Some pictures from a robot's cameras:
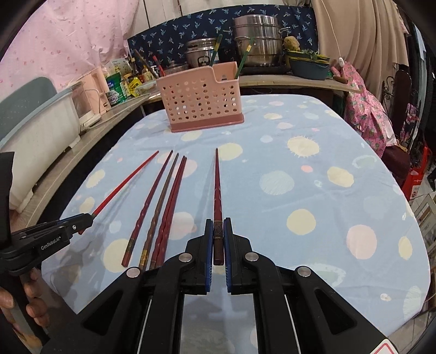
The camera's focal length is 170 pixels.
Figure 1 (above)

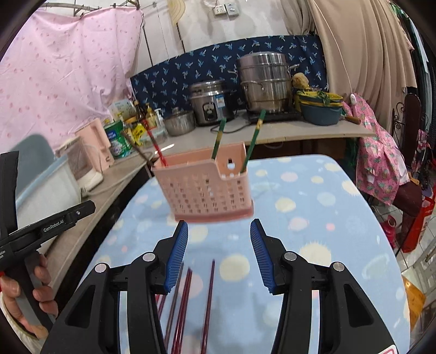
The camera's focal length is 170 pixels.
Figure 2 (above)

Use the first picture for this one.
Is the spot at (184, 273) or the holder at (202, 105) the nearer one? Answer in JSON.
{"result": "spot at (184, 273)"}

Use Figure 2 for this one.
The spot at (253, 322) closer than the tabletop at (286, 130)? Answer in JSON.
{"result": true}

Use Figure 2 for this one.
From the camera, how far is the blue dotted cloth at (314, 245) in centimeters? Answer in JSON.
{"result_cm": 25.2}

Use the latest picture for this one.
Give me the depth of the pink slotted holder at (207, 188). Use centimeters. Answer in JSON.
{"result_cm": 32.1}

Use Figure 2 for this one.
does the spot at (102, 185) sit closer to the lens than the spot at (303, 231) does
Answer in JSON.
{"result": false}

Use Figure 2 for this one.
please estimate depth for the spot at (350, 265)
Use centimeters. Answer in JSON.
{"result_cm": 19.2}

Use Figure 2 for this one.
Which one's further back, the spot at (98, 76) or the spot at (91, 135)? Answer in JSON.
{"result": "spot at (98, 76)"}

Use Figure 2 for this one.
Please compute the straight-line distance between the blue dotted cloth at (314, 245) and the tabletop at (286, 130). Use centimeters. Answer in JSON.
{"result_cm": 54.5}

